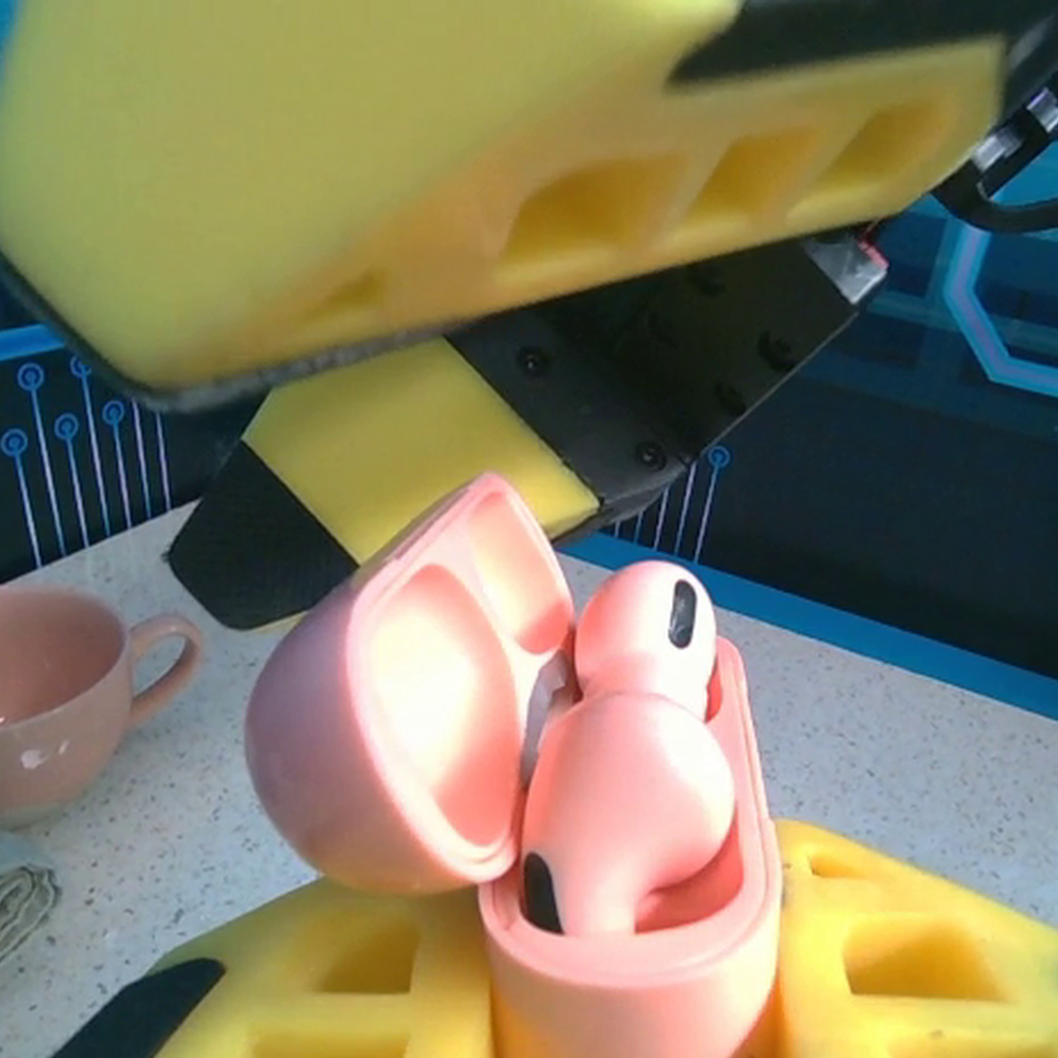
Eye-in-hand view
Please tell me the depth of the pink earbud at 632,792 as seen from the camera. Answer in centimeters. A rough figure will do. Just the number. 6
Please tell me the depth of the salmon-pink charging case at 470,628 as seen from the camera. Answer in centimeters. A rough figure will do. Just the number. 7
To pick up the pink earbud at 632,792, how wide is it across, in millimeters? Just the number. 12
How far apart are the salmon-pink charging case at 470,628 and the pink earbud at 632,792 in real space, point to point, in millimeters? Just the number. 22
